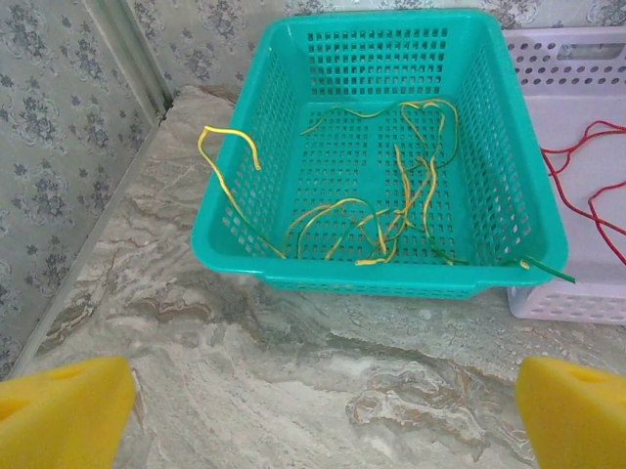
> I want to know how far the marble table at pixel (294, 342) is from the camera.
about 0.340 m
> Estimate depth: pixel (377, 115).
about 0.493 m
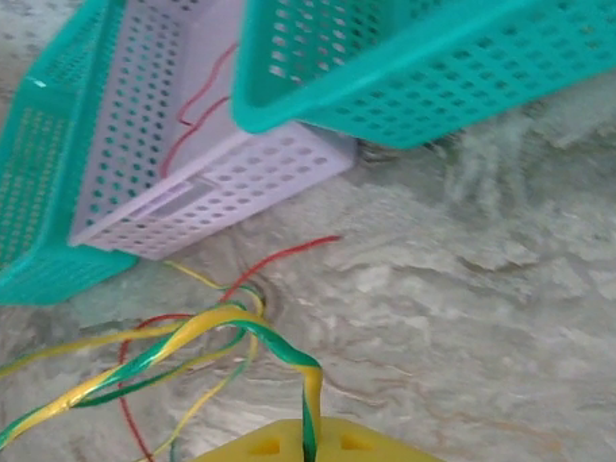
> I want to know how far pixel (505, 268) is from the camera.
about 0.253 m
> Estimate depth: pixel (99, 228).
about 0.402 m
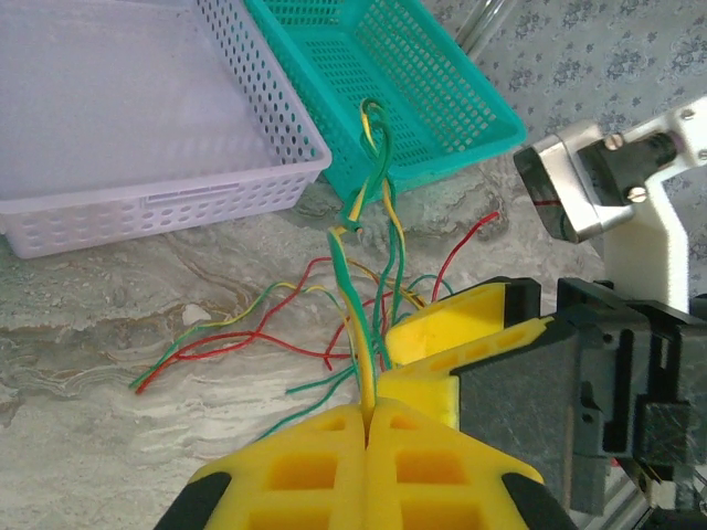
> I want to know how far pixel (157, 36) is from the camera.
about 0.482 m
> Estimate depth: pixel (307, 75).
about 0.397 m
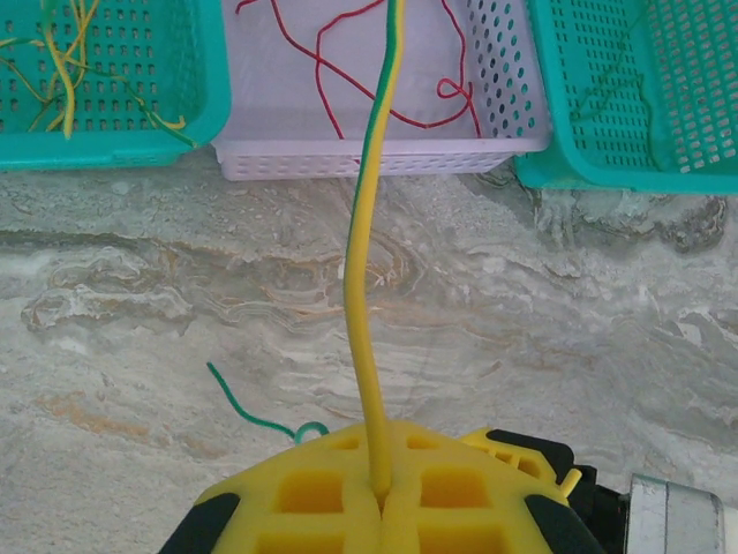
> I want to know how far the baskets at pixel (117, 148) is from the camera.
about 0.230 m
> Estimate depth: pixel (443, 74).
about 0.420 m
